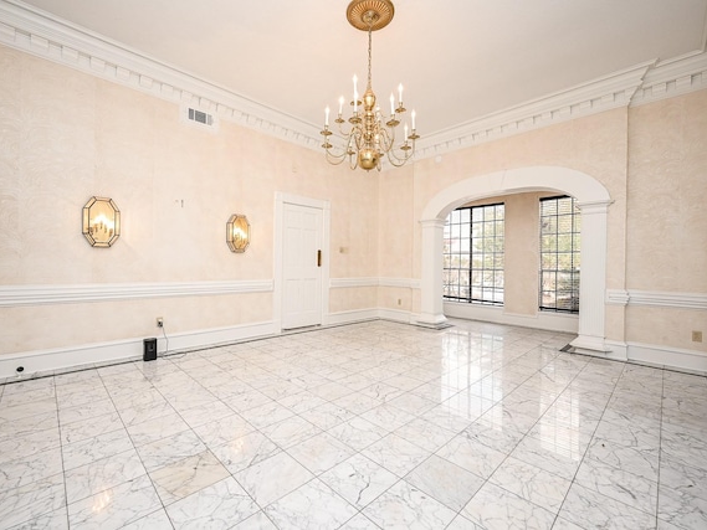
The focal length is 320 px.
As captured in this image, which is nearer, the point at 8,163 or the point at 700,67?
the point at 8,163

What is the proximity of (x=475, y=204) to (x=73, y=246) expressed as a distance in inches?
316

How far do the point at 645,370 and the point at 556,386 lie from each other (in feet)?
5.42

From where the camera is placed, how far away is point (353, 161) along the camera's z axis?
7.31m

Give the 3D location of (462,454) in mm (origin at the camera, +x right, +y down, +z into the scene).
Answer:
(768, 1337, 2257)

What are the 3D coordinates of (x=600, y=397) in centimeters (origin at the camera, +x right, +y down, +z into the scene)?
(253, 136, 329)

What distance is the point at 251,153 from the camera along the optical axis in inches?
217

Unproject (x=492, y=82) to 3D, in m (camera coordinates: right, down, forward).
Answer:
(2.06, -2.71, 4.76)

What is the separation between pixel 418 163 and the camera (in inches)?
280

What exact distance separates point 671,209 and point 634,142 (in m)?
1.08

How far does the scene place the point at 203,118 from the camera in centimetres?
494

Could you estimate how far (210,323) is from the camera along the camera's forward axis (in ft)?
16.5

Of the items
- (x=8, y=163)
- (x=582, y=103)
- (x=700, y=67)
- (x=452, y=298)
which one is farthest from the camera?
(x=452, y=298)

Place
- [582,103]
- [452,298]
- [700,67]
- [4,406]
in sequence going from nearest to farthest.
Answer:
[4,406], [700,67], [582,103], [452,298]

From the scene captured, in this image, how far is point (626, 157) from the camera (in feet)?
15.2

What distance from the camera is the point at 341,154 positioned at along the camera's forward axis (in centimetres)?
685

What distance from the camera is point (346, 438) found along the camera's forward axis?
2.44 meters

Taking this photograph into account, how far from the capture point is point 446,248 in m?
8.99

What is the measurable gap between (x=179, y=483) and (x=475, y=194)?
605cm

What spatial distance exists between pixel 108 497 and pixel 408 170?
7.03m

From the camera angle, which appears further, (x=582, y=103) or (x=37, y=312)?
(x=582, y=103)

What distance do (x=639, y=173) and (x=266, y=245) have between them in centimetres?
580

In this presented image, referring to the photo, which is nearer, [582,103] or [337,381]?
[337,381]
